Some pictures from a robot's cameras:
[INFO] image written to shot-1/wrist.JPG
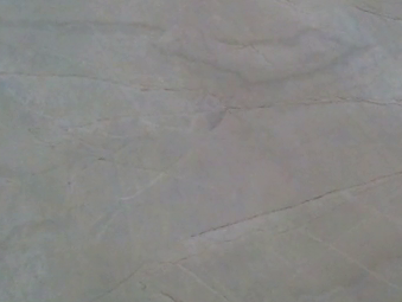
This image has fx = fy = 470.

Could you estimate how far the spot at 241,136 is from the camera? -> Its depth is about 184 millimeters.
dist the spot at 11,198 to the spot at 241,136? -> About 86 millimeters apart.
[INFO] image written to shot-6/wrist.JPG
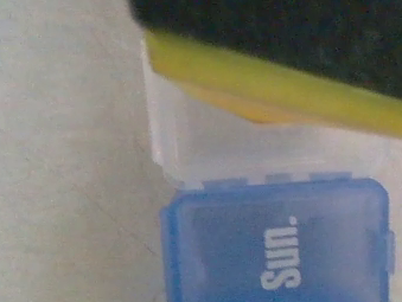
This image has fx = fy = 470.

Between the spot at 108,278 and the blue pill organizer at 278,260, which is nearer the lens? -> Closer: the blue pill organizer at 278,260
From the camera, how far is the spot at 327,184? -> I'd estimate 80 millimeters.
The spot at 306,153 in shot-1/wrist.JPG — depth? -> I'd say 178 millimeters.
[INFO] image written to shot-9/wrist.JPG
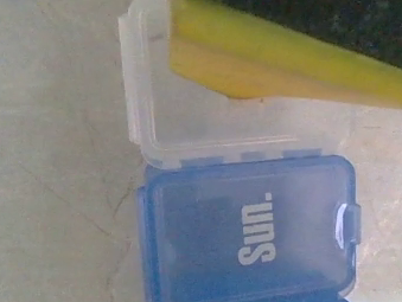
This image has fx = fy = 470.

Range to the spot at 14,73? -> It's about 95 millimeters away.
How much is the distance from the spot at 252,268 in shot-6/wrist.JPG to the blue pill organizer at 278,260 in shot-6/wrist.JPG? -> My estimate is 5 millimeters.
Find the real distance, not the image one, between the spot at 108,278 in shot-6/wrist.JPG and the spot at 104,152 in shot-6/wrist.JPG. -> Roughly 28 millimeters.
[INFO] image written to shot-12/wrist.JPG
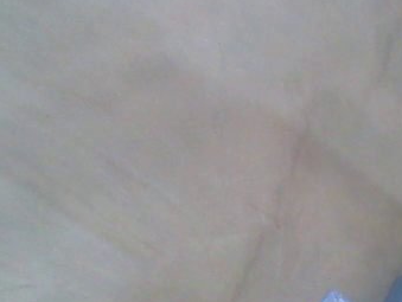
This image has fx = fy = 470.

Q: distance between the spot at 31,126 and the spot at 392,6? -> I get 186 millimeters.
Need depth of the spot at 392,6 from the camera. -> Roughly 237 millimeters.
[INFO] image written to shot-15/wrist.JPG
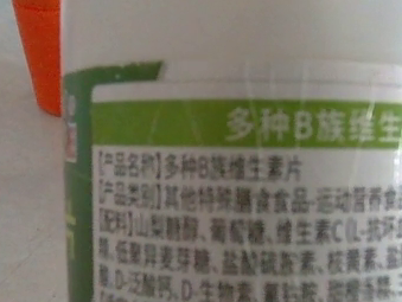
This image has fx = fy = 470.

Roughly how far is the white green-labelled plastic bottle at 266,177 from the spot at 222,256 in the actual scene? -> That's roughly 9 millimeters.
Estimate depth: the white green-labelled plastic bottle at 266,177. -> Roughly 44 millimeters.
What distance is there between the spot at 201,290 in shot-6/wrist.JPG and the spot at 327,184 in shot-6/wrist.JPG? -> Roughly 29 millimeters.
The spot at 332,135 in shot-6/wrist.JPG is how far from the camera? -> 89 millimeters or so.
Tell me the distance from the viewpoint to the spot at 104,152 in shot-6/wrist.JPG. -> Estimated at 100 millimeters.
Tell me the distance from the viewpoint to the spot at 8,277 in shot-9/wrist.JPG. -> Roughly 101 millimeters.
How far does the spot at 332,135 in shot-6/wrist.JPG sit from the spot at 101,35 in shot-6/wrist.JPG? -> I'd say 50 millimeters.
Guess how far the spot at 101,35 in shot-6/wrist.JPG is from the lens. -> About 97 millimeters.
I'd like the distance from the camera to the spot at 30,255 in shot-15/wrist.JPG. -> Depth: 286 millimeters.
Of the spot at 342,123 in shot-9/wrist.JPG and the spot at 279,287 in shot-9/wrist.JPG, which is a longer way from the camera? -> That would be the spot at 342,123 in shot-9/wrist.JPG.
